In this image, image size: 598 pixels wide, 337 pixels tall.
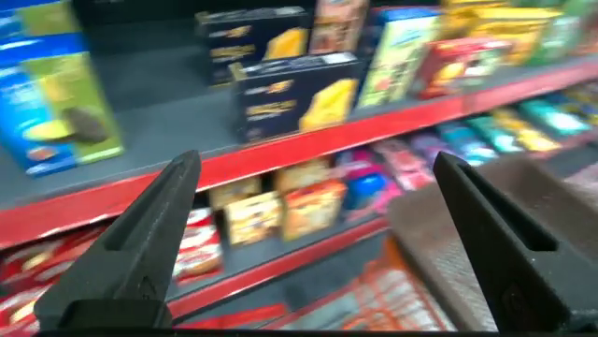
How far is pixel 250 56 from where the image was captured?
513mm

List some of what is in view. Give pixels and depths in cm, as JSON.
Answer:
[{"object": "grey slab", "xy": [422, 223], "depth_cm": 54.9}]

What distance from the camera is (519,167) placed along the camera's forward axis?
0.595 meters

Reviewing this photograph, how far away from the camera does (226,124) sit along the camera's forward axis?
462mm

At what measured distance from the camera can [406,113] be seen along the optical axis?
545 millimetres

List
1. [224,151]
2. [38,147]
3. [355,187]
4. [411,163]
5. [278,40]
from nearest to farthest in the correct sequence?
1. [38,147]
2. [224,151]
3. [278,40]
4. [355,187]
5. [411,163]

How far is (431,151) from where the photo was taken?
1.076 metres

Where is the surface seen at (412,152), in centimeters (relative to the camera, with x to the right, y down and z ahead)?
(41.7, -5.3, 107.6)

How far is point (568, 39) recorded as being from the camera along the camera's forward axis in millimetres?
704

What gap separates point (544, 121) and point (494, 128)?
31.0cm

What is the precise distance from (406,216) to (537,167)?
0.955 ft

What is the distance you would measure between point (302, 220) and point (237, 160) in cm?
37.5

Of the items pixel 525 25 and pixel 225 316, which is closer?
pixel 525 25

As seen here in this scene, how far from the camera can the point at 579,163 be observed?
1.818 meters

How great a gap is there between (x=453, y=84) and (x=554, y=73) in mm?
365

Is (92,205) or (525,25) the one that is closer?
(92,205)

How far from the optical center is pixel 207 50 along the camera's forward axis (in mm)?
474

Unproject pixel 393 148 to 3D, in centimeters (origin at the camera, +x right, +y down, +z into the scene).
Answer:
(34.9, -6.6, 107.3)
